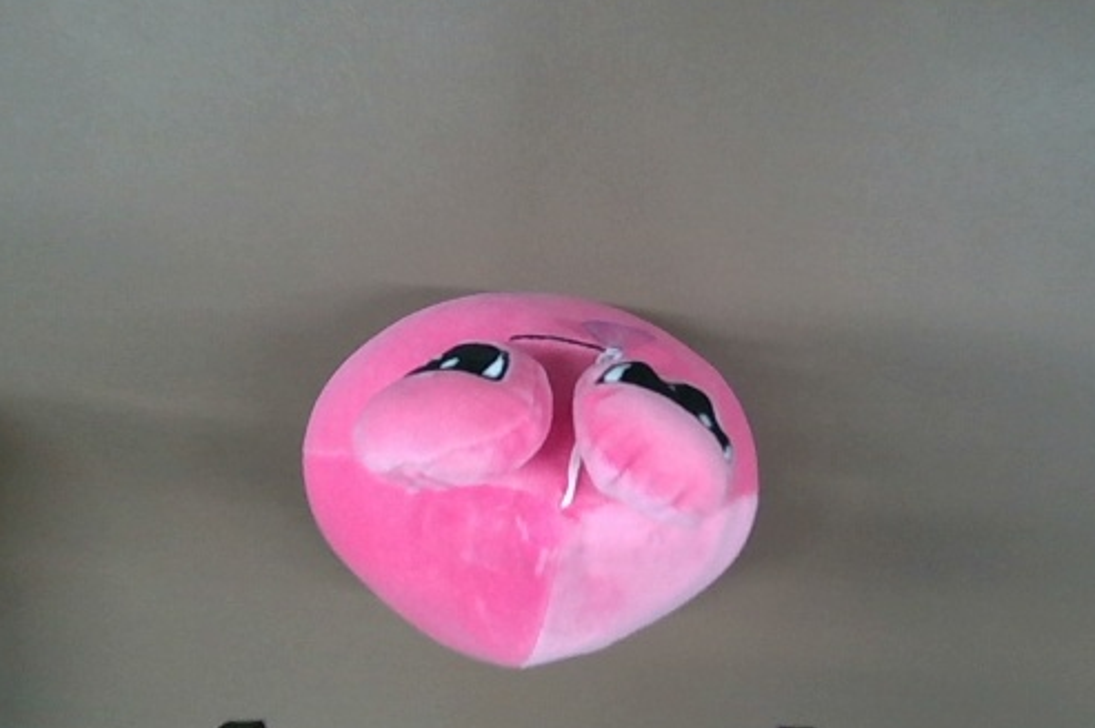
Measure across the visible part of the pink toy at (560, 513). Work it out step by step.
Real span ≈ 15.4 cm
Opposite edges: (424, 309), (637, 628)
Apparent span = √((637 - 424)² + (628 - 309)²) = 384 px
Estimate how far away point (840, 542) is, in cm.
44.7
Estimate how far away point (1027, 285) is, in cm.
40.7
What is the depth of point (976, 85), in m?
0.378
